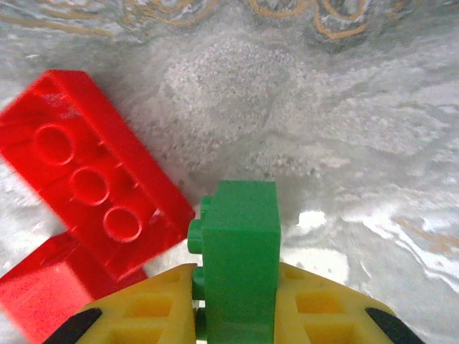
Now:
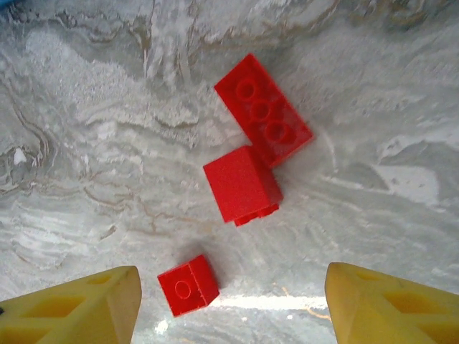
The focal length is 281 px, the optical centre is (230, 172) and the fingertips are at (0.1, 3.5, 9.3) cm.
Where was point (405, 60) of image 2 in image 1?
[330, 103]
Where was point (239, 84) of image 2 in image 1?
[40, 132]
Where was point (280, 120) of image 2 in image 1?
[132, 204]
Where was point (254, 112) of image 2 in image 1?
[77, 185]
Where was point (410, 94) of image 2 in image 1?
[331, 156]
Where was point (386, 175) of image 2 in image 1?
[290, 259]
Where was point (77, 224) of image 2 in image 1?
out of view
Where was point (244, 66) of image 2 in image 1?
[45, 95]
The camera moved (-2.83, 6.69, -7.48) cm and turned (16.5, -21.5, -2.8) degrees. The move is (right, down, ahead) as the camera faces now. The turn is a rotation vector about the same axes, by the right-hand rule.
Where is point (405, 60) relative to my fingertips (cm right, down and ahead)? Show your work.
In image 1: (330, 103)
Lens distortion: small
With the camera's turn undone = (330, 103) rotated by (-16.5, 21.5, 2.8) degrees = (472, 189)
Shift in y = 189 - 60 = 129 px
Pixels from centre = 189 - 172 = 17 px
Depth = (focal length * move down - pixels from centre * move ahead) / shift = (281 * 6.69 - 17 * (-7.48)) / 129 = (1879.89 - (-127.16)) / 129 = 2007.05 / 129 = 15.6 cm
Right of the camera ~ 9.9 cm
Down from the camera ~ -6.3 cm
From the fingertips = (right, down, depth) - fingertips = (9.9, -6.3, 15.6) - (0.1, 3.5, 9.3) = (9.8, -9.8, 6.3) cm
Between the fingers? no
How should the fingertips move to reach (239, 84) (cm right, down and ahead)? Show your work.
In image 1: (40, 132)
Lens distortion: small
With the camera's turn undone = (40, 132) rotated by (-16.5, 21.5, 2.8) degrees = (168, 209)
Shift in y = 209 - 84 = 125 px
Pixels from centre = 209 - 172 = 37 px
Depth = (focal length * move down - pixels from centre * move ahead) / shift = (281 * 6.69 - 37 * (-7.48)) / 125 = (1879.89 - (-276.76)) / 125 = 2156.65 / 125 = 17.3 cm
Right of the camera = (x - centre x) * depth / focal length = (239 - 230) * 17.3 / 281 = 0.6 cm
Down from the camera = (y - centre y) * depth / focal length = (84 - 172) * 17.3 / 281 = -5.4 cm
From the fingertips = (right, down, depth) - fingertips = (0.6, -5.4, 17.3) - (0.1, 3.5, 9.3) = (0.5, -8.9, 8.0) cm
Between the fingers? no
